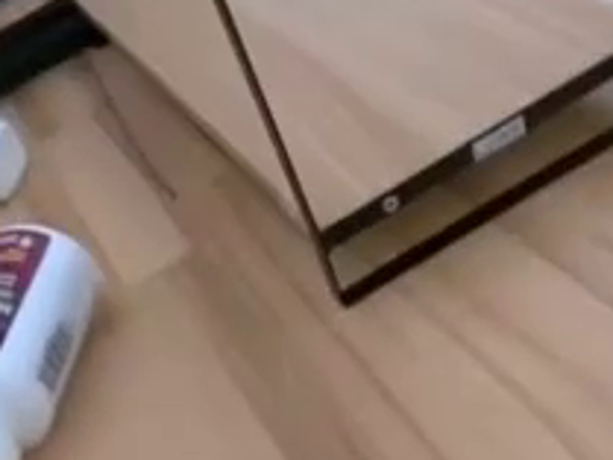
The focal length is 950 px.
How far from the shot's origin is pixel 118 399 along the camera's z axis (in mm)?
444

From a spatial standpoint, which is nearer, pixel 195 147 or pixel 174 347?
pixel 174 347

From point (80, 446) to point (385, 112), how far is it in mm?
216

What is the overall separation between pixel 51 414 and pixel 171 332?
76 millimetres

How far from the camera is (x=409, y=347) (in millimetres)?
415

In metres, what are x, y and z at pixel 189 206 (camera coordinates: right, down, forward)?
(-0.069, -0.012, 0.548)

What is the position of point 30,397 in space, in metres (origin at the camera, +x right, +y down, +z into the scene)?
(-0.123, 0.074, 0.407)

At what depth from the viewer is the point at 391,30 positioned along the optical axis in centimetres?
52.9

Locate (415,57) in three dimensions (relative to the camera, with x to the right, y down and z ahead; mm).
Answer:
(53, -86, 503)

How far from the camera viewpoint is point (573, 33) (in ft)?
1.556

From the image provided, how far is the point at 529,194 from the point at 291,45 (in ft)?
0.557

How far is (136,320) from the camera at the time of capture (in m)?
0.483

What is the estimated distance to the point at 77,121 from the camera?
0.670 meters

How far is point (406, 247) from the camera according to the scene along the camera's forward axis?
0.458 metres

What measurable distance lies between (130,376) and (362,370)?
0.117 meters

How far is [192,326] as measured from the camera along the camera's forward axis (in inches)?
18.44

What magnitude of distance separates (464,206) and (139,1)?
0.318 meters

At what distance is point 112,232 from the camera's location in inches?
21.69

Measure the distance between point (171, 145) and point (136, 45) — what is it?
0.235 ft
